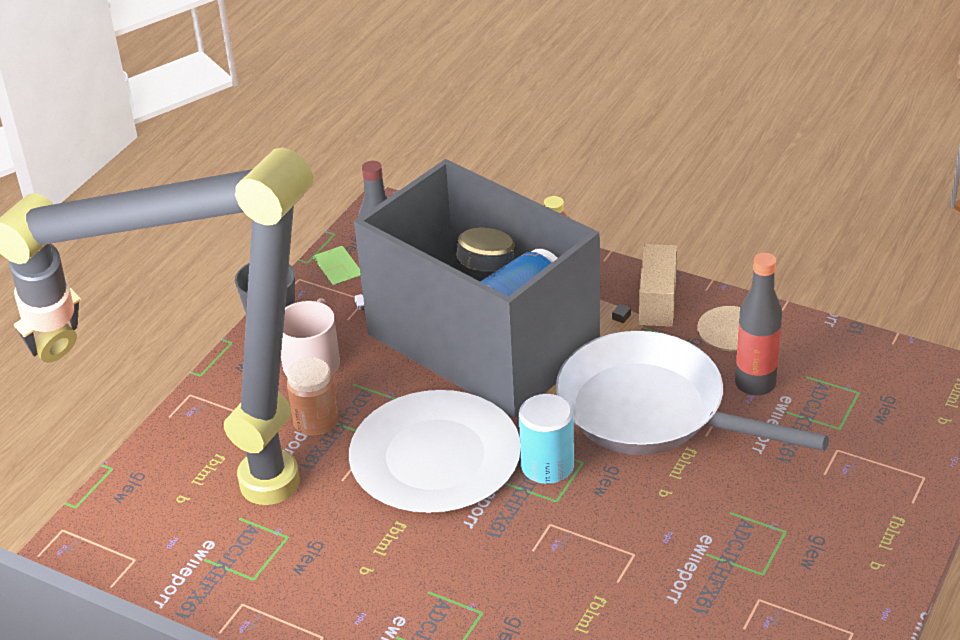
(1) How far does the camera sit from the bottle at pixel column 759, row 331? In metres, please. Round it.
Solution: 2.4 m
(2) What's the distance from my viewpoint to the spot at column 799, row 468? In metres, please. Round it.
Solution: 2.4 m
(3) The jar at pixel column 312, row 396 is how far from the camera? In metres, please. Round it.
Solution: 2.4 m
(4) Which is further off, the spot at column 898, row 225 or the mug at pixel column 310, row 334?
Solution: the spot at column 898, row 225
